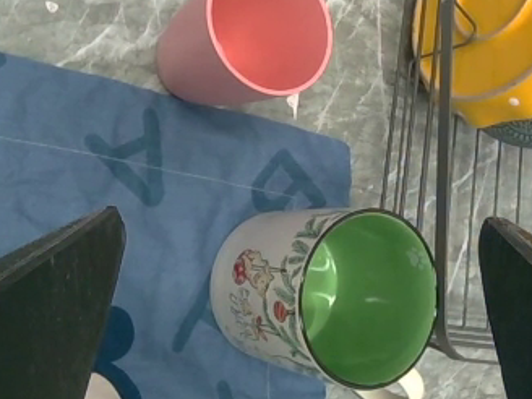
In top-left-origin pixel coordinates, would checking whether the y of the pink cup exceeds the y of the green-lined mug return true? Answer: No.
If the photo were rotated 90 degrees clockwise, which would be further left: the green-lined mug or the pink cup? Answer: The green-lined mug.
